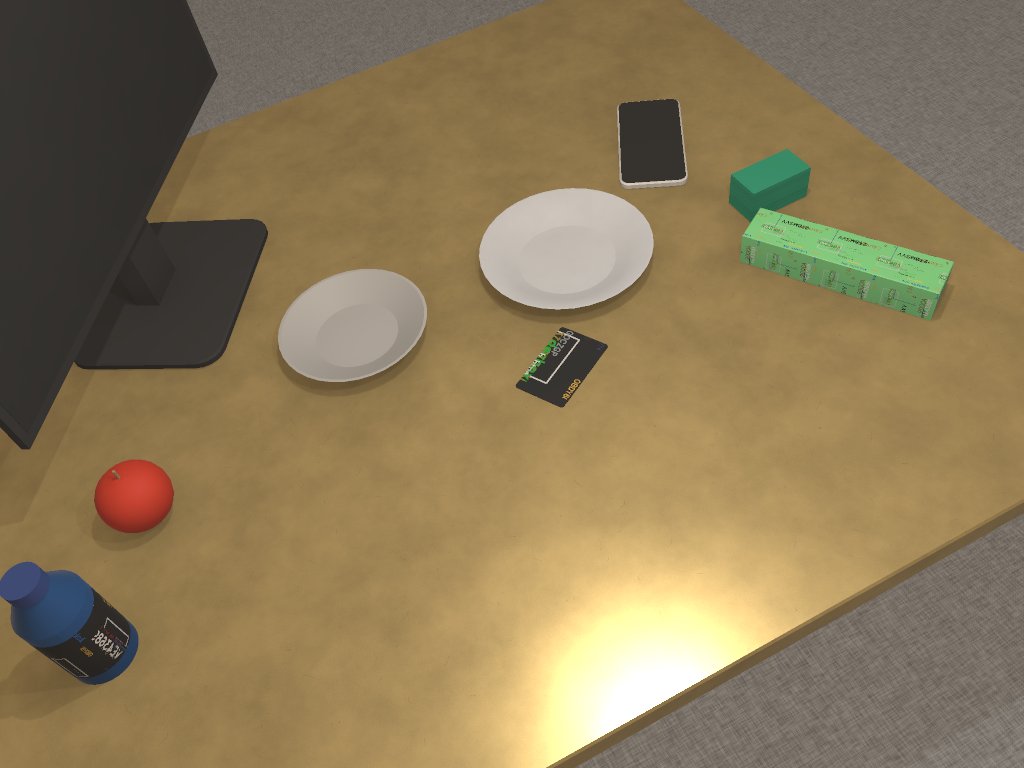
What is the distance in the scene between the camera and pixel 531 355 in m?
0.88

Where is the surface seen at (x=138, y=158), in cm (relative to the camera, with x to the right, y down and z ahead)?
(-38.1, -23.0, 92.2)

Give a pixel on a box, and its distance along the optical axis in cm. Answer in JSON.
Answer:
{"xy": [846, 263], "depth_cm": 85.3}

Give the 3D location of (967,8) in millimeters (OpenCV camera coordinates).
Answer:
(1208, -996, 2394)

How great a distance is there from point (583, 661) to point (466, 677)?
3.54 inches

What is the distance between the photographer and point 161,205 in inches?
43.47

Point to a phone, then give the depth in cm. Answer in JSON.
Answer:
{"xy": [651, 144], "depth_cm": 104.5}

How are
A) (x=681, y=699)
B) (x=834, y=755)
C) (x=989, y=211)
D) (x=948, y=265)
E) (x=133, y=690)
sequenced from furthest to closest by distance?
(x=989, y=211), (x=834, y=755), (x=948, y=265), (x=133, y=690), (x=681, y=699)

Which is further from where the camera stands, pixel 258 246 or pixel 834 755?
pixel 834 755

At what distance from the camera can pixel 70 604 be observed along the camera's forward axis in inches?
25.98

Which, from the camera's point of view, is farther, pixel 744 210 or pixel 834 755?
pixel 834 755

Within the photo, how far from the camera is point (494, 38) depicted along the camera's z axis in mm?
1245

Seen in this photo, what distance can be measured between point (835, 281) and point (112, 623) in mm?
707

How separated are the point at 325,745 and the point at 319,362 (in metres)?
0.37

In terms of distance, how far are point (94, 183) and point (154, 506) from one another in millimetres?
314

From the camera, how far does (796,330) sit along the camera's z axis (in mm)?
858

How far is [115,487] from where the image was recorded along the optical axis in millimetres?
769

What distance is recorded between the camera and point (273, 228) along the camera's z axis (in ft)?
3.44

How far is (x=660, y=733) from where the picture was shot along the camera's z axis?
1.34 m
